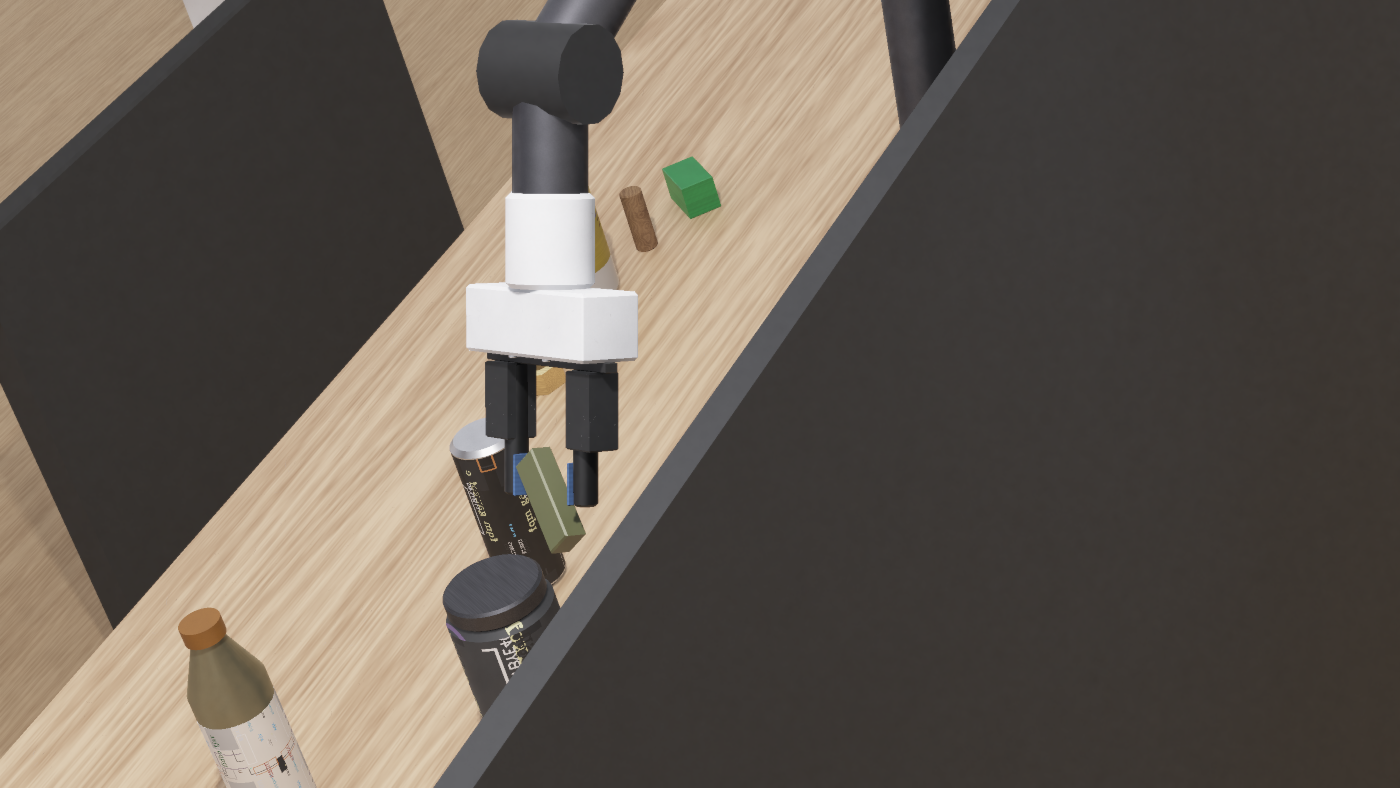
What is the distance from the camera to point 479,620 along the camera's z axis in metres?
2.00

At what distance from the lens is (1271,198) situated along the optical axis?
229.5cm

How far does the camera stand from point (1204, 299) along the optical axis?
216.1cm

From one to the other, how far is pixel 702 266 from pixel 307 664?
1.876 ft

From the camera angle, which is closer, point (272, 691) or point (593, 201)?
point (593, 201)

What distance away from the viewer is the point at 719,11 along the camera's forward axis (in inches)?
121.65

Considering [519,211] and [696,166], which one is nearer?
[519,211]

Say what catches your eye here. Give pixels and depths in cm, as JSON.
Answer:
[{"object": "block", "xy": [550, 500], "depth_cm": 173.2}]

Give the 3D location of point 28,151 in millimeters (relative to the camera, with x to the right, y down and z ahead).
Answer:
(-1166, -421, 5168)

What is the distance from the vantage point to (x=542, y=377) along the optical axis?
8.201ft

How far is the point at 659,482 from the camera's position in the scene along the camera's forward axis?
1488 millimetres

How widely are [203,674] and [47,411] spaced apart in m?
1.42

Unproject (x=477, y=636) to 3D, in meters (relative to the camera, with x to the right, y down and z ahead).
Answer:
(-0.150, 0.164, 2.008)

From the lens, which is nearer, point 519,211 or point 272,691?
point 519,211

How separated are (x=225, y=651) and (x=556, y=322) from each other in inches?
17.85

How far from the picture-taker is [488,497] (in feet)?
7.25

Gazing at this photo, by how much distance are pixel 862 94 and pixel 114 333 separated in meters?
1.07

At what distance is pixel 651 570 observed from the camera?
4.766ft
